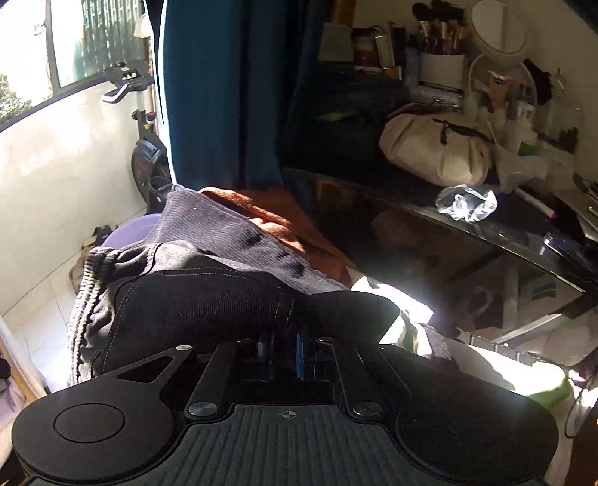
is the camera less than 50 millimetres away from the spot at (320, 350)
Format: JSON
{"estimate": false}

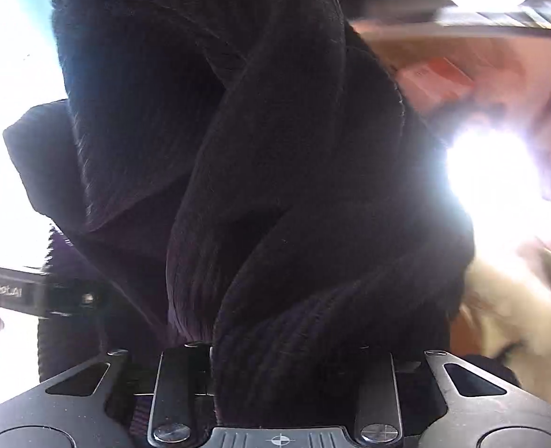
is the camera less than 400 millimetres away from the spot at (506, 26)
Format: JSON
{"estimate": true}

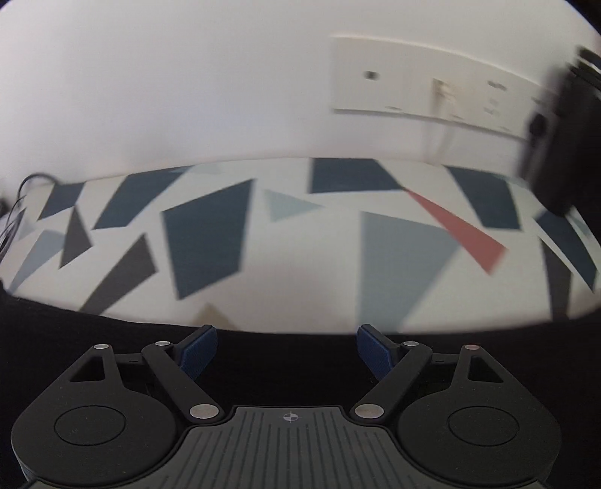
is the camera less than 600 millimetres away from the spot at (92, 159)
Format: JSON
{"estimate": true}

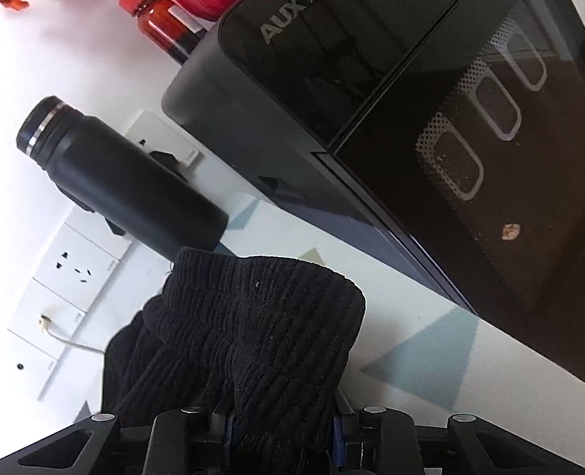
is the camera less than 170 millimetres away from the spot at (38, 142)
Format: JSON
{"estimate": false}

